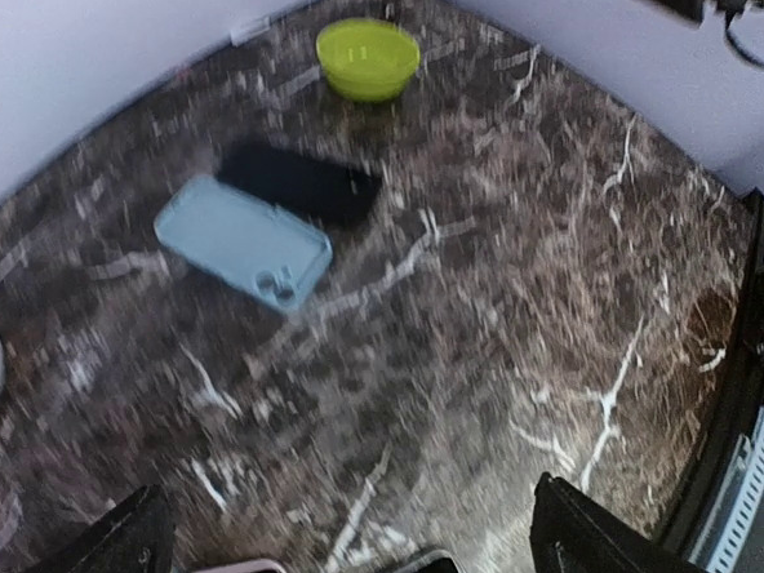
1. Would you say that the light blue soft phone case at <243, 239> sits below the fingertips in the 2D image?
No.
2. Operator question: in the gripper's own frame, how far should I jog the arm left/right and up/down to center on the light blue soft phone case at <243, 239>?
The gripper should go 9.0 centimetres to the left and 3.5 centimetres down.
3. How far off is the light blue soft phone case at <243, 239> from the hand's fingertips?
31.0 centimetres away.
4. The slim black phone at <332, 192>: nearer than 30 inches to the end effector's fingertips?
Yes.
